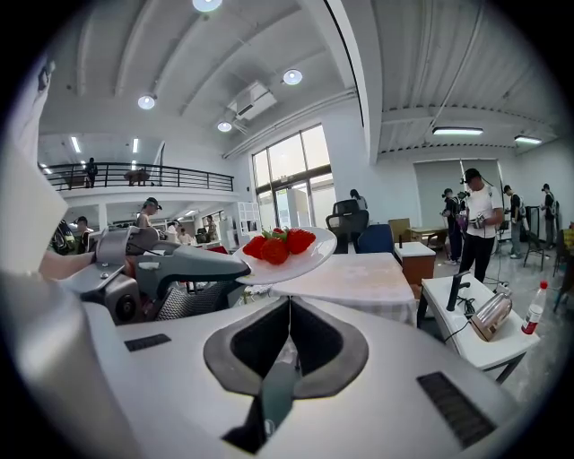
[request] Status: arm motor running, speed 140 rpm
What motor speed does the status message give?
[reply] 140 rpm
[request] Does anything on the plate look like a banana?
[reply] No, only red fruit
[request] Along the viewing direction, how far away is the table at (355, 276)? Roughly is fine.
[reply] ~63 centimetres.
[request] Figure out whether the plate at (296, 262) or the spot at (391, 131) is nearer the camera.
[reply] The plate at (296, 262).
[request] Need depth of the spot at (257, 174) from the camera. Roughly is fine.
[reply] ~569 centimetres.
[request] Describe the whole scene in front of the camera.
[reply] A wide fisheye view shows a large, bright room with white walls, tall windows and an upper level with a railing. A robot arm reaches in from the left near a white plate of red strawberries, with a covered table behind it. Several people stand around the room, and a white table on the right holds a bottle with a red cap and some other items.
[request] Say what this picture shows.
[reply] It shows robot equipment close to the camera beside a white plate of strawberries, in a big indoor space with people and tables in the background.
